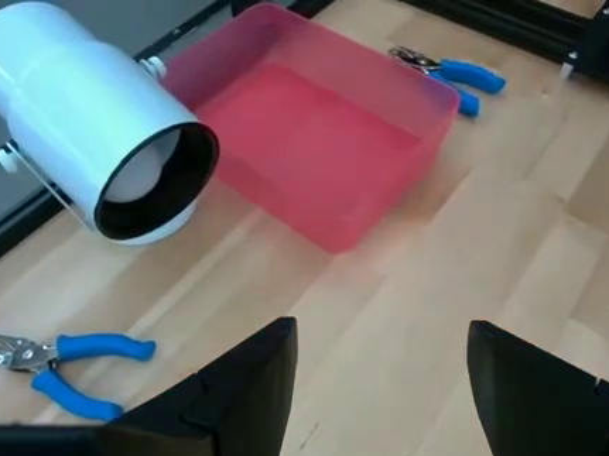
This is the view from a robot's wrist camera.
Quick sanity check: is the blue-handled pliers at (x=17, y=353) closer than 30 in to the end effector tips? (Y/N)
Y.
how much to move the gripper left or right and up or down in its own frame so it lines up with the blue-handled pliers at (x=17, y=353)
Left 9.9 in, down 5.0 in.
